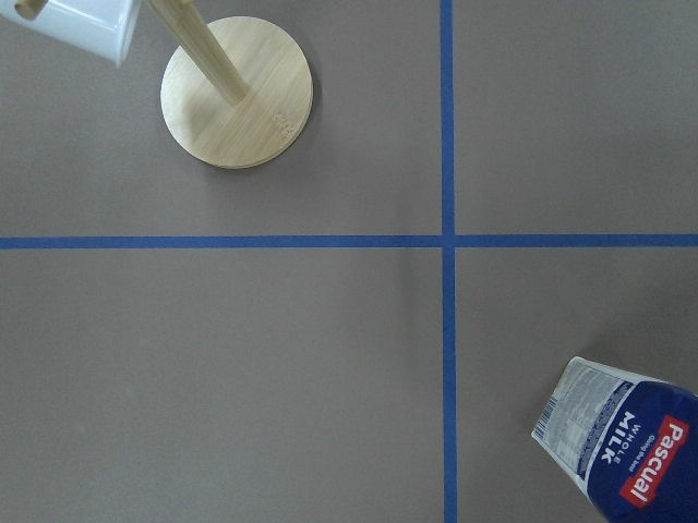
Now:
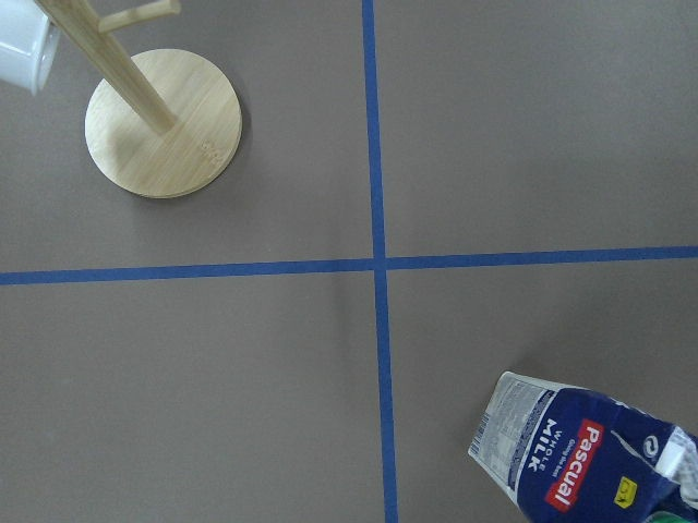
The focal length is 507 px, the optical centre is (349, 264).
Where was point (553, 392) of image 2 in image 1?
[631, 384]
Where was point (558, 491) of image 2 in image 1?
[635, 487]
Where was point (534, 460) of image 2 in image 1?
[609, 452]
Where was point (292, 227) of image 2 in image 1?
[361, 200]
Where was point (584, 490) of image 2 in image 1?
[663, 488]
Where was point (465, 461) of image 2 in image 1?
[528, 443]
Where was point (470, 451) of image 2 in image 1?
[534, 434]
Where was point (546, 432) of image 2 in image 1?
[623, 424]
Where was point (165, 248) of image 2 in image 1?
[235, 219]
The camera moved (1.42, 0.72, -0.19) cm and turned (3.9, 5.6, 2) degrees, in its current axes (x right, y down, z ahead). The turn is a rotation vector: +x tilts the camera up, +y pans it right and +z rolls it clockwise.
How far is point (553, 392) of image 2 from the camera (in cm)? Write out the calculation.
Match in image 1: (631, 384)
Lens distortion: small
With the camera's turn undone = (631, 384) rotated by (-3.9, -5.6, -2) degrees = (578, 406)
Parallax in x = 578 - 553 = 25 px
Pixels from centre = 578 - 349 = 229 px
Depth = (focal length * move right - pixels from centre * move ahead) / parallax = (507 * 1.42 - 229 * (-0.19)) / 25 = (719.94 - (-43.51)) / 25 = 763.45 / 25 = 30.5 cm
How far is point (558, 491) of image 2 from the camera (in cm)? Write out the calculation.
Match in image 1: (635, 487)
Lens distortion: small
With the camera's turn undone = (635, 487) rotated by (-3.9, -5.6, -2) degrees = (588, 508)
Parallax in x = 588 - 558 = 30 px
Pixels from centre = 588 - 349 = 239 px
Depth = (focal length * move right - pixels from centre * move ahead) / parallax = (507 * 1.42 - 239 * (-0.19)) / 30 = (719.94 - (-45.41)) / 30 = 765.35 / 30 = 25.5 cm
